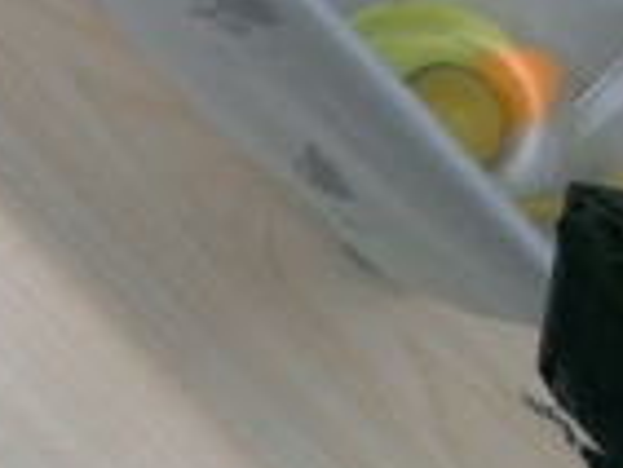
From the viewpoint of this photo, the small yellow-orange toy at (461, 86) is thirty-three centimetres away.
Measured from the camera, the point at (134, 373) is thirty-six centimetres away.
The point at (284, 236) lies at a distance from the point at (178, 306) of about five centimetres.
